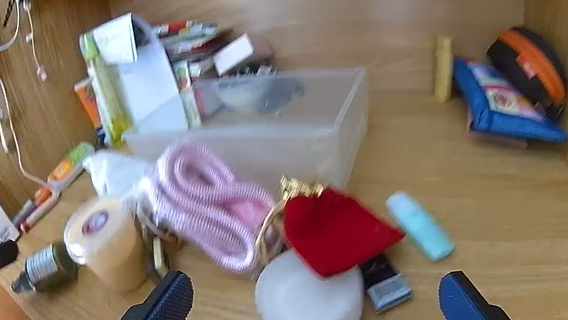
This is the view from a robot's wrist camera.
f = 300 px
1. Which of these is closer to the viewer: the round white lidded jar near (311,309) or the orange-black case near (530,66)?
round white lidded jar
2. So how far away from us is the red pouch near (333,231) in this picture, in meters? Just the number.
0.205
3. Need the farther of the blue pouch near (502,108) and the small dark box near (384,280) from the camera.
blue pouch
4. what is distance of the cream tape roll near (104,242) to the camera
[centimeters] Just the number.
17.4
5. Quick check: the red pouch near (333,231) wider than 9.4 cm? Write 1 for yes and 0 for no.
0
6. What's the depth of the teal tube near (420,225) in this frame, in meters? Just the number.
0.219
